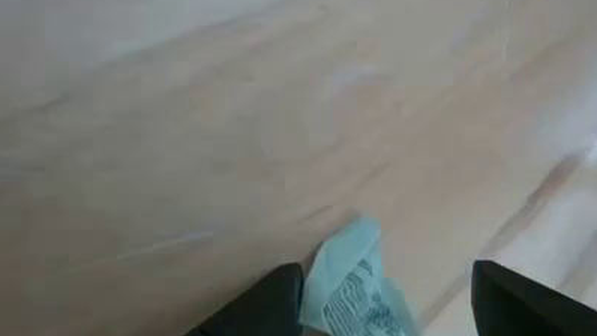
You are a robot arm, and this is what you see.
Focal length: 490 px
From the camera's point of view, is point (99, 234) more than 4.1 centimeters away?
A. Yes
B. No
A.
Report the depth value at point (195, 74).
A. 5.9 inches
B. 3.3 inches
B.
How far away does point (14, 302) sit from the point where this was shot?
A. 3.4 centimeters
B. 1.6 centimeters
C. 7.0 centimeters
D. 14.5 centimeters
C.
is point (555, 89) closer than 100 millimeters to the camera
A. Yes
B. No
B.
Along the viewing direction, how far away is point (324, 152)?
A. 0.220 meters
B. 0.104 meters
B.
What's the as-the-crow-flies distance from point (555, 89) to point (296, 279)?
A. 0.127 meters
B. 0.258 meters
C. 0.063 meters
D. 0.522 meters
A.
